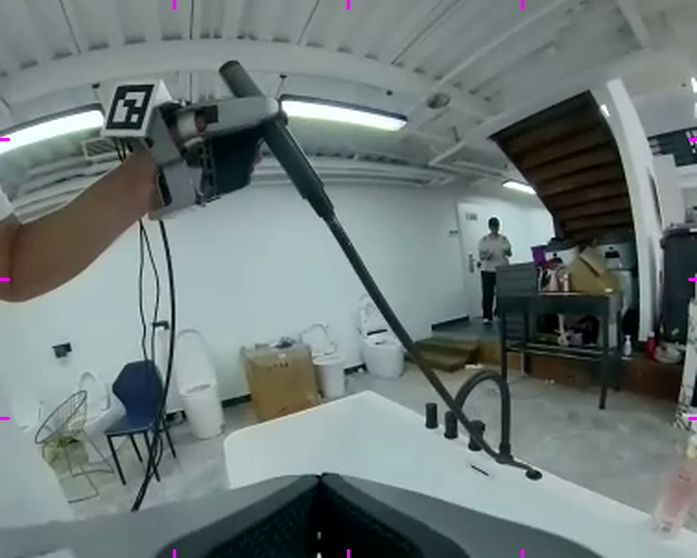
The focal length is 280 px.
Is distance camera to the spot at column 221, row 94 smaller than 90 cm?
no
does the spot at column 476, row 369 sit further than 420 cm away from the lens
no
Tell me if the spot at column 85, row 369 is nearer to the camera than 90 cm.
no
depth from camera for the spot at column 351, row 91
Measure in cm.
approximately 246 cm
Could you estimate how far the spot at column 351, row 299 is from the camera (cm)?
approximately 355 cm
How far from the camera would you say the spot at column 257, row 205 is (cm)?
approximately 318 cm
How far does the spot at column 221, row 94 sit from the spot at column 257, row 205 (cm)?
approximately 129 cm
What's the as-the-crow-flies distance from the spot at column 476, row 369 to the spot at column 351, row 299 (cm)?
approximately 173 cm
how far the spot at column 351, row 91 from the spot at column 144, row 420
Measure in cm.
approximately 324 cm
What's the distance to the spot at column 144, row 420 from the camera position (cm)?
approximately 154 cm
